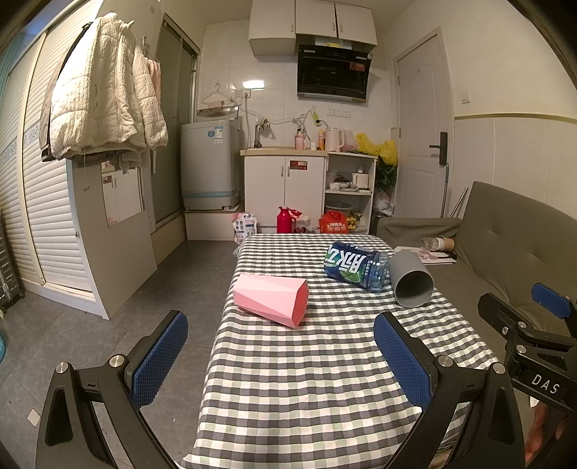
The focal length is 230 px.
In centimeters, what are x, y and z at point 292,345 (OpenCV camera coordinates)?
(0.6, 14.0, 26.4)

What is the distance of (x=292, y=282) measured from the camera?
298mm

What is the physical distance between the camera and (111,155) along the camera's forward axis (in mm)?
856

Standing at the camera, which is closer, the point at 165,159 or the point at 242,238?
the point at 165,159

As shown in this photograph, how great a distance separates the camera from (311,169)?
6.425 ft

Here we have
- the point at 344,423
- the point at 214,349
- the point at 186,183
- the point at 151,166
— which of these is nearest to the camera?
the point at 344,423

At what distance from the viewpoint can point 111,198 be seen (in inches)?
37.04

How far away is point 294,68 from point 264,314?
8.378 ft

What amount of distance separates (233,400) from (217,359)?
0.06 metres

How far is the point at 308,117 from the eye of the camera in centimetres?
217.2

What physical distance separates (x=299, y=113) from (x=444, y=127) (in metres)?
1.45

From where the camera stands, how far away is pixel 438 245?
3.520ft

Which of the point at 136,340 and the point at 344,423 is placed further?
the point at 136,340

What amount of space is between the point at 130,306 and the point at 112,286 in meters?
0.16

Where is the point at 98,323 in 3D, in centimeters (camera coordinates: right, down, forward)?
(-101.7, 45.7, 81.9)

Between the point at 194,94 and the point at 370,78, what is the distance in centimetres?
195.9

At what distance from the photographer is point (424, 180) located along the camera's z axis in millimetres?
1665

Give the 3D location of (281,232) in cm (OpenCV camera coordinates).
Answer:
(-5.7, -1.9, 176.8)

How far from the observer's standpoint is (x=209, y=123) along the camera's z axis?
1687 mm

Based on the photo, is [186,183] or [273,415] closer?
[273,415]

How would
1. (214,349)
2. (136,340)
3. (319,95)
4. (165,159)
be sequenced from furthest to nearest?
(319,95), (165,159), (136,340), (214,349)

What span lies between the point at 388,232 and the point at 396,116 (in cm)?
170.1

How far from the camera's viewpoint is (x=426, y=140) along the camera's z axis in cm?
154.6
